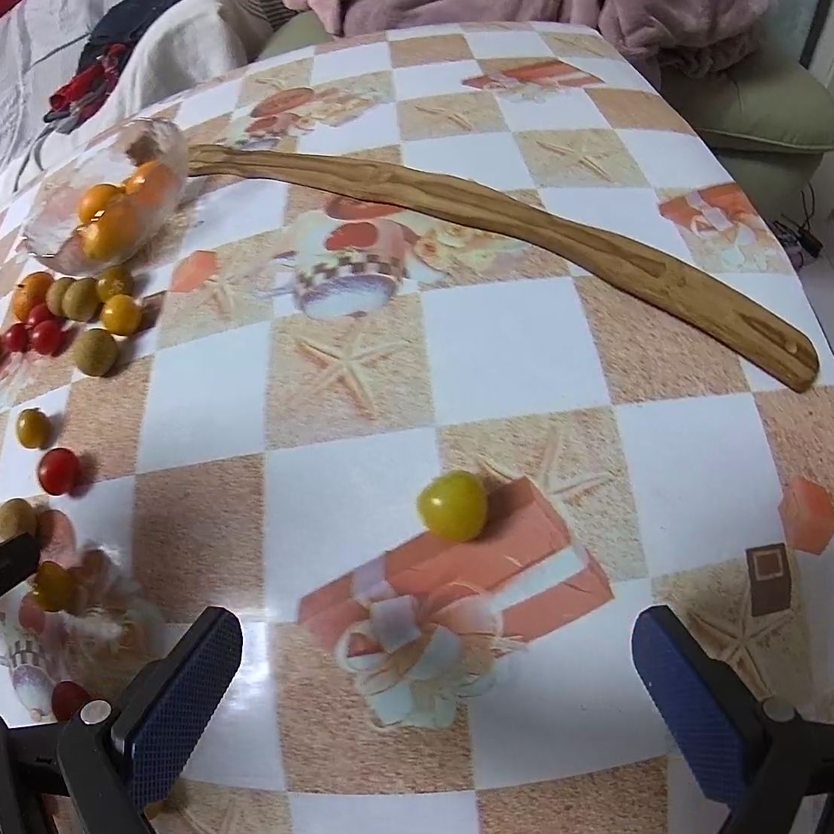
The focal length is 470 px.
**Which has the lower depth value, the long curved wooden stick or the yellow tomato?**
the yellow tomato

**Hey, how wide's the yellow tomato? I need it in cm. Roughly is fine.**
2 cm

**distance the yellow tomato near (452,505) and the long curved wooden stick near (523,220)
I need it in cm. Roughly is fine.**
13 cm

